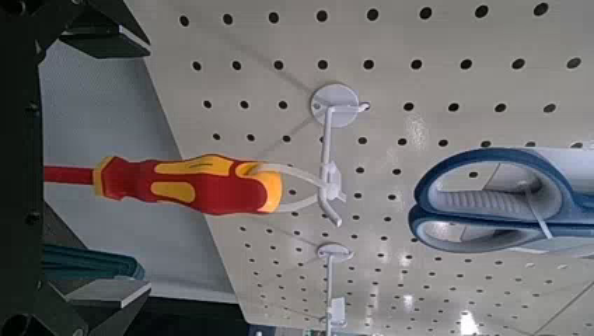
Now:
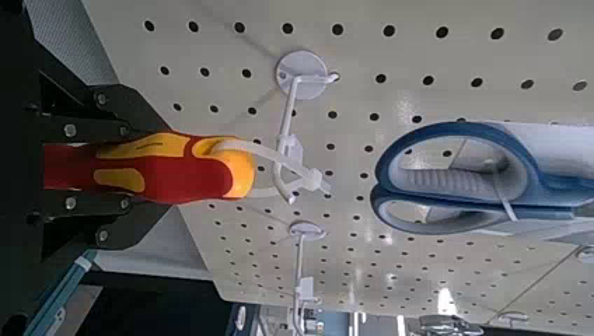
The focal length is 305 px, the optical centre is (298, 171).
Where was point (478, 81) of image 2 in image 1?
[502, 107]
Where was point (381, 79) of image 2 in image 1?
[409, 107]
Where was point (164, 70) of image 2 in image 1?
[207, 104]
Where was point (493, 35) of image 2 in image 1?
[515, 65]
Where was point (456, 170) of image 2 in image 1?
[490, 191]
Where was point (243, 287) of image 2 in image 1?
[268, 310]
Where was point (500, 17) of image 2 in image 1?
[520, 49]
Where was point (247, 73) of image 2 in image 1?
[283, 105]
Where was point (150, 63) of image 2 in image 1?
[195, 98]
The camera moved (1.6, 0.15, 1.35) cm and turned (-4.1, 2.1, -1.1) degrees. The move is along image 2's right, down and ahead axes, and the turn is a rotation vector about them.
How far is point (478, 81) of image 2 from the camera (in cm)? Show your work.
In image 1: (502, 107)
Lens distortion: small
With the camera's turn undone = (502, 107) rotated by (4.1, -2.1, 1.1) degrees = (491, 89)
Disparity in x = 491 - 478 = 13 px
Pixels from centre = 491 - 298 = 193 px
Depth = (focal length * move right - pixels from centre * move ahead) / disparity = (305 * 1.6 - 193 * 1.35) / 13 = (488 - 260.55) / 13 = 227.45 / 13 = 17.5 cm
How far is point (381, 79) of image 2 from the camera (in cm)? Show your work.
In image 1: (409, 107)
Lens distortion: small
With the camera's turn undone = (409, 107) rotated by (4.1, -2.1, 1.1) degrees = (400, 87)
Disparity in x = 400 - 381 = 19 px
Pixels from centre = 400 - 298 = 102 px
Depth = (focal length * move right - pixels from centre * move ahead) / disparity = (305 * 1.6 - 102 * 1.35) / 19 = (488 - 137.7) / 19 = 350.3 / 19 = 18.4 cm
